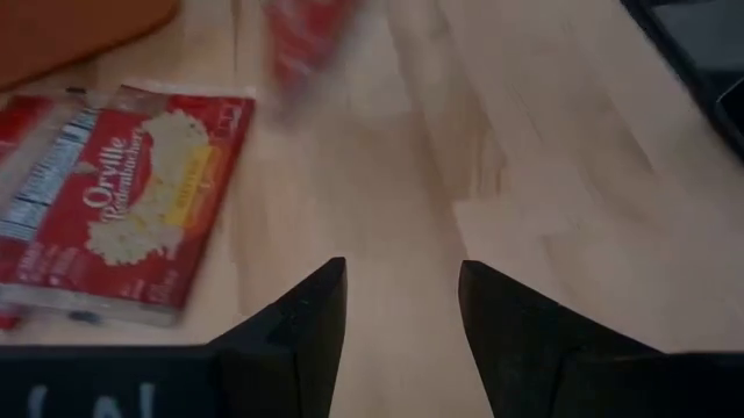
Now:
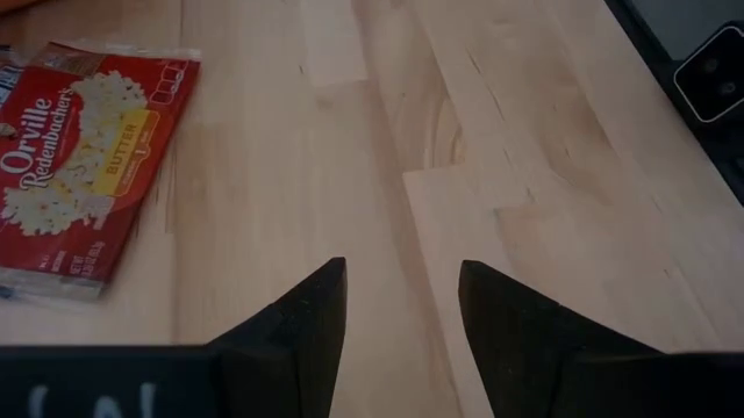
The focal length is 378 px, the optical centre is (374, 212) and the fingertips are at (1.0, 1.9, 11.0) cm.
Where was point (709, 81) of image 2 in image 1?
out of view
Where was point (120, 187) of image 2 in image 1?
[188, 219]
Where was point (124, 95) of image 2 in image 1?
[189, 133]
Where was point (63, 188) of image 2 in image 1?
[139, 221]
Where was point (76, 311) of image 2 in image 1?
[152, 336]
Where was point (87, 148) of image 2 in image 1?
[159, 183]
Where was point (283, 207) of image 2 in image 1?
[338, 235]
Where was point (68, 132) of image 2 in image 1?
[141, 169]
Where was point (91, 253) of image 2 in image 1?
[165, 282]
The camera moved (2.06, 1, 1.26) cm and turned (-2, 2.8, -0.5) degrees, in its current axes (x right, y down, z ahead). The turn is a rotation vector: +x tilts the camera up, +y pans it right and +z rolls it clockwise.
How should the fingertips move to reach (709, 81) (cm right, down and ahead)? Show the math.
Same point in image 1: out of view, so can't triangulate
Estimated depth ~ 23.0 cm
Right of the camera ~ 20.7 cm
Down from the camera ~ -8.1 cm
Offset = (right, down, depth) - fingertips = (20.7, -8.1, 23.0) - (1.0, 1.9, 11.0) = (19.7, -10.0, 12.0) cm
Would closing now pinch that exact spot? no
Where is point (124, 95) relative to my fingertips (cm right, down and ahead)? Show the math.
Same point in image 1: (189, 133)
Lens distortion: small
Corrected for the turn = (189, 133) rotated by (2, -2.8, 0.5) degrees = (165, 115)
Shift in x = 165 - 124 = 41 px
Pixels from centre = 165 - 374 = -209 px
Depth = (focal length * move right - pixels from centre * move ahead) / shift = (378 * 2.06 - (-209) * 1.26) / 41 = (778.68 - (-263.34)) / 41 = 1042.02 / 41 = 25.4 cm
Right of the camera ~ -17.0 cm
Down from the camera ~ -8.0 cm
Offset = (right, down, depth) - fingertips = (-17.0, -8.0, 25.4) - (1.0, 1.9, 11.0) = (-18.0, -9.9, 14.4) cm
Would closing now pinch that exact spot? no
